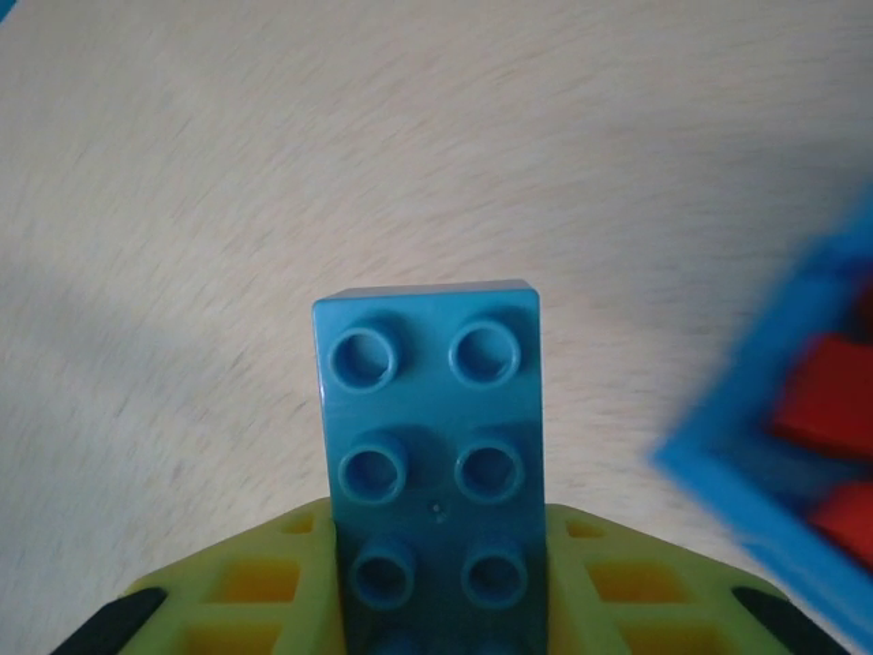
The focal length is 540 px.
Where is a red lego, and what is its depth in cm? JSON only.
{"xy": [825, 408], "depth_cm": 20.0}
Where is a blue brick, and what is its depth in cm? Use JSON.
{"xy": [431, 381], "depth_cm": 7.7}
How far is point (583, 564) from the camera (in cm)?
6.8
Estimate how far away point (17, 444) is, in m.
0.350
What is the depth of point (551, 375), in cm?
26.8
